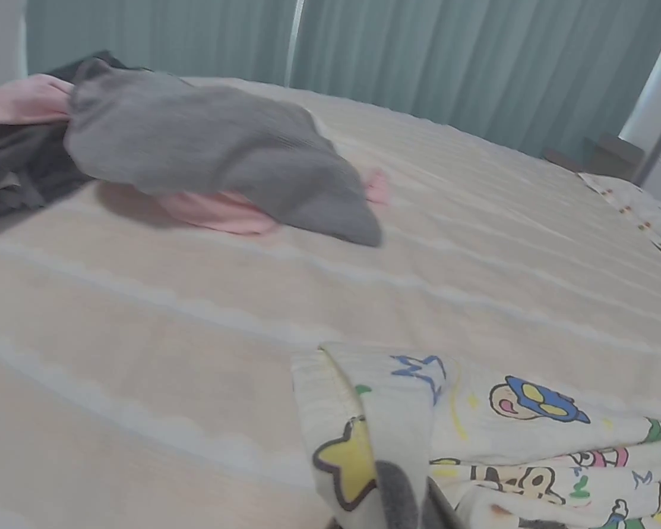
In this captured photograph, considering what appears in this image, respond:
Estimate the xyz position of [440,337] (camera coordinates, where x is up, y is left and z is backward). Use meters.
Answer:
(-0.048, -0.072, -0.191)

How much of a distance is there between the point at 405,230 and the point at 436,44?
4.225 feet

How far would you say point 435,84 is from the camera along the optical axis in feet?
4.051

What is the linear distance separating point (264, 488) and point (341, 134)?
57.6 centimetres

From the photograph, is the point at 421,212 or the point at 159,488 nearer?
the point at 159,488

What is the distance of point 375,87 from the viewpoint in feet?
4.225

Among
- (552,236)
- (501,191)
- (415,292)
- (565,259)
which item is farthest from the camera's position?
(501,191)

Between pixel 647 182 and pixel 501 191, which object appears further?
pixel 647 182

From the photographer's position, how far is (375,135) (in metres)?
0.636

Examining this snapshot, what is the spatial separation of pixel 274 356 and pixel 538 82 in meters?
1.628

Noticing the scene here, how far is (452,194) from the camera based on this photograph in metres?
0.421

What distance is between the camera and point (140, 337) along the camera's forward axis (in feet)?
0.547

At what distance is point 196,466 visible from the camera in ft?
0.374

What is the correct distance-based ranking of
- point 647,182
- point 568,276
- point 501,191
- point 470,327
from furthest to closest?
point 647,182, point 501,191, point 568,276, point 470,327

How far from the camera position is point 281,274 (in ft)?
0.742

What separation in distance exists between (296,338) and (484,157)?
758mm

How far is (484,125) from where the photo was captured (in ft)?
4.247

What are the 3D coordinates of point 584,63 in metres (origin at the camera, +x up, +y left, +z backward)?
(1.020, -1.112, -1.024)

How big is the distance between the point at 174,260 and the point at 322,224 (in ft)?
0.405

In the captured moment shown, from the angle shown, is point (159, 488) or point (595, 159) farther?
point (595, 159)

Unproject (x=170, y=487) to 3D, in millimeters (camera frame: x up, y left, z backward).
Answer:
(-89, 73, -105)

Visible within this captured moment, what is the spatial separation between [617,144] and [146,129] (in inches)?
71.85

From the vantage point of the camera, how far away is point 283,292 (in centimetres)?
21.1
